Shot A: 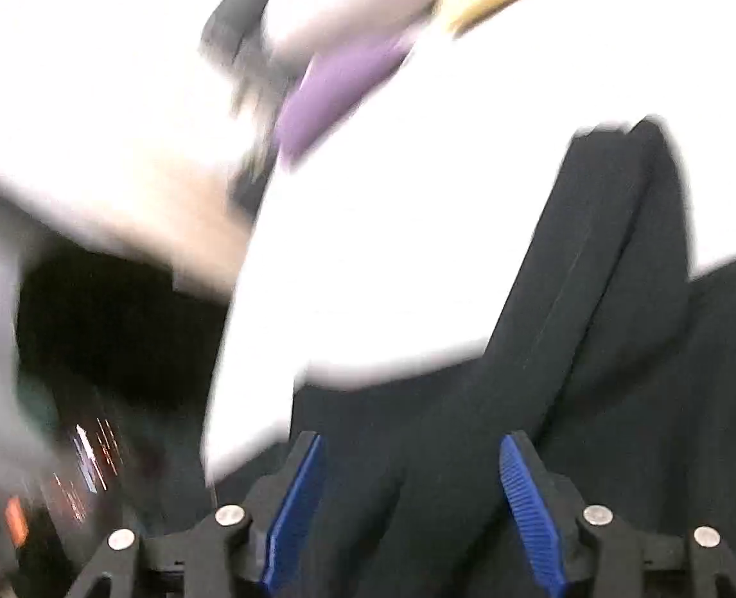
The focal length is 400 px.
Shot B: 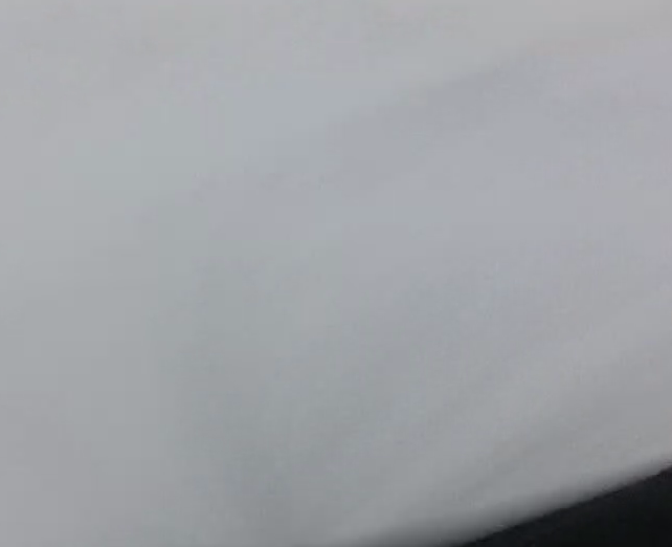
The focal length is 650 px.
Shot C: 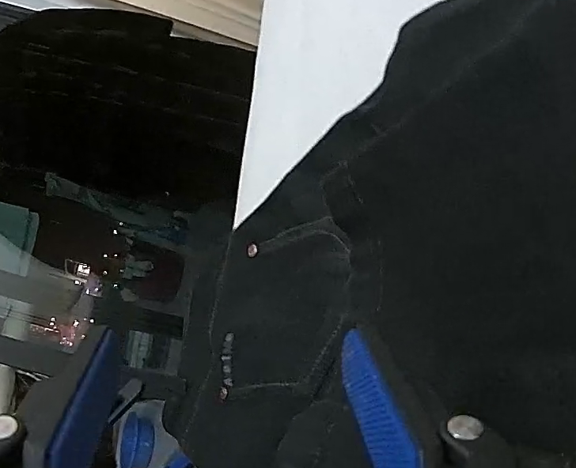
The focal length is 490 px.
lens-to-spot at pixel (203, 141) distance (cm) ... 123
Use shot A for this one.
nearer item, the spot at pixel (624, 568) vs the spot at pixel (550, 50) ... spot at pixel (624, 568)
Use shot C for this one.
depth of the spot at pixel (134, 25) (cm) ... 126
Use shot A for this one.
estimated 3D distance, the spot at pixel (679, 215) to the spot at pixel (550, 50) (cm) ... 34
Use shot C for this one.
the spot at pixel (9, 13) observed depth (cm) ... 145
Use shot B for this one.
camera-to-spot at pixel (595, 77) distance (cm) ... 18
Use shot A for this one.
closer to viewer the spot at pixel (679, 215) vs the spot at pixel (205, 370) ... spot at pixel (679, 215)
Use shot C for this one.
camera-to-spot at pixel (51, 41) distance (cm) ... 114
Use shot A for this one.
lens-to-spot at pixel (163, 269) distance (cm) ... 124
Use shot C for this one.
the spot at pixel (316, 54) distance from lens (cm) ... 40
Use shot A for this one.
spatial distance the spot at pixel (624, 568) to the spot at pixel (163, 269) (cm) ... 142
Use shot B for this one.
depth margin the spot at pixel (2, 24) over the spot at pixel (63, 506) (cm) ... 15
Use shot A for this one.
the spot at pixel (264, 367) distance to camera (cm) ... 48
